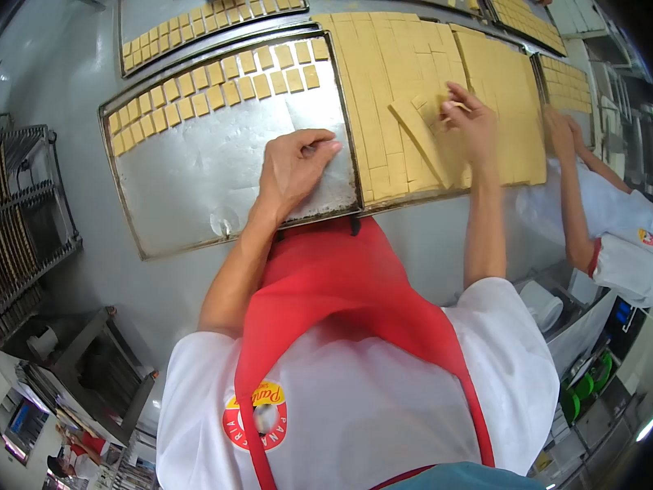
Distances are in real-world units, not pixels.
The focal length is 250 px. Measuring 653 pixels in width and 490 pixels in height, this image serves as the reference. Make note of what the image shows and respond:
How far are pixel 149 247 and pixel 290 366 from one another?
38.3 centimetres

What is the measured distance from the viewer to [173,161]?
354 millimetres

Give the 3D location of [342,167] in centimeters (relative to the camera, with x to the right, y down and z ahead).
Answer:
(2.7, -12.8, 39.9)

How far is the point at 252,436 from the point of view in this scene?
5.89 inches

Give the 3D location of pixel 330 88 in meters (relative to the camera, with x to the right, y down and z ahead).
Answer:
(0.010, -0.250, 0.346)

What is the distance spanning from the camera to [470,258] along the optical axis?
411mm

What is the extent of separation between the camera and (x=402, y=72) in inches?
15.46

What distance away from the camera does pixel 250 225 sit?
1.025 feet

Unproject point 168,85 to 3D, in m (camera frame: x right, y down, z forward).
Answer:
(-0.258, -0.275, 0.297)

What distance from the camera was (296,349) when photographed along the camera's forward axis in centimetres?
21.7

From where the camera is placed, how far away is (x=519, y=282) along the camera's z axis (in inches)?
66.84

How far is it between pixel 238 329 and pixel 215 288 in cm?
6.7

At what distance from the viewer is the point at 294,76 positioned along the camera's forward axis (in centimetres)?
32.9

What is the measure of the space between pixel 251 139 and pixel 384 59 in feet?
1.000

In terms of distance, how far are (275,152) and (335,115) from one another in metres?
0.146

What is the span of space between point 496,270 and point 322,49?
46.5 cm

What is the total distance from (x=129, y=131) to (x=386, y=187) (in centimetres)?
50.0

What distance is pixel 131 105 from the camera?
29.5 cm
